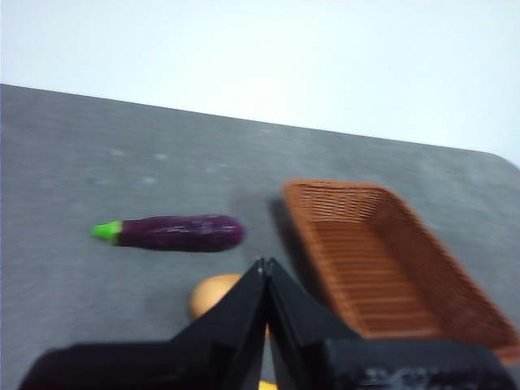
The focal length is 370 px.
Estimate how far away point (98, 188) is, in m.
0.49
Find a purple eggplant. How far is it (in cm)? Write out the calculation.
Location: (199, 233)
Opposite edges: (92, 233), (244, 233)
Apparent size = 244 - 92 = 152 px
Physical size ≈ 17.4 cm
Distance from the camera = focal length * physical size / apparent size = 370 * 17.4 / 152 = 42.4 cm
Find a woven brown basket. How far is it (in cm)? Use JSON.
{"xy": [388, 278], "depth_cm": 49.1}
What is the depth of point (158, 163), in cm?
57.3
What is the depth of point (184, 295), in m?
0.39
